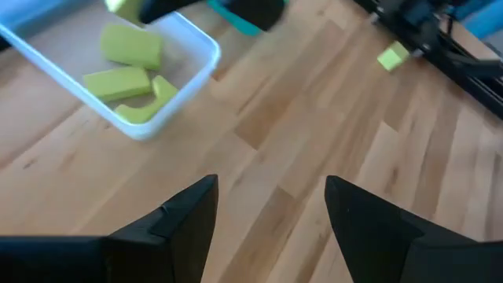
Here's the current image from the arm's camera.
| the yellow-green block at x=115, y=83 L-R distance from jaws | Left: 15.7 centimeters |
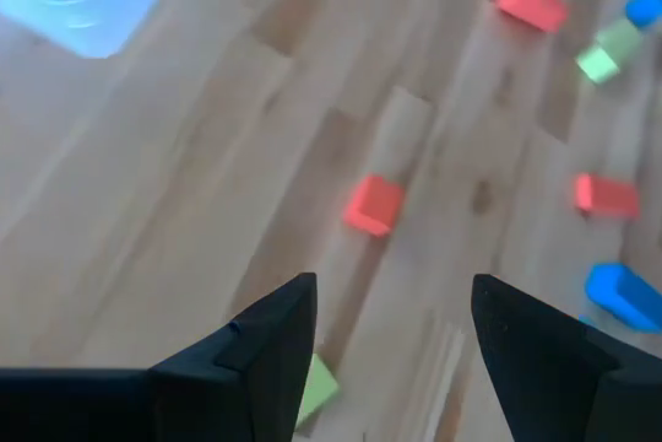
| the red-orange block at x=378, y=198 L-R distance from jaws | Left: 0.2 centimeters |
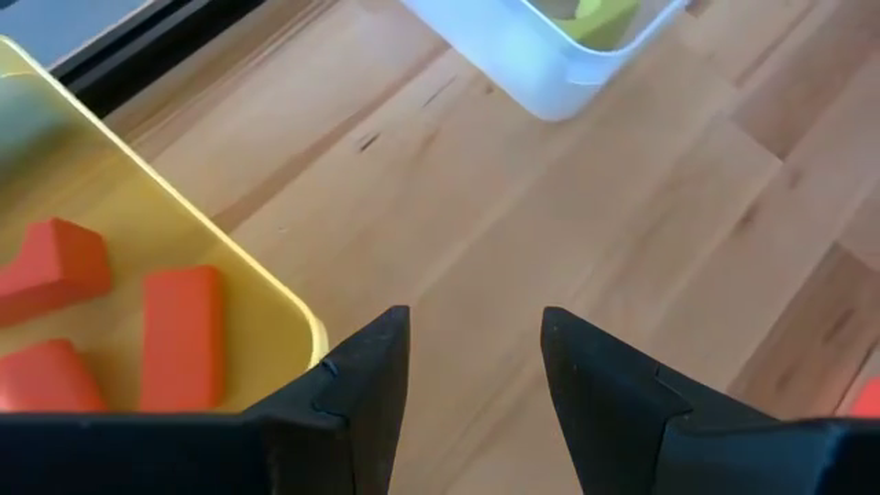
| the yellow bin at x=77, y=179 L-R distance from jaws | Left: 19.3 centimeters |
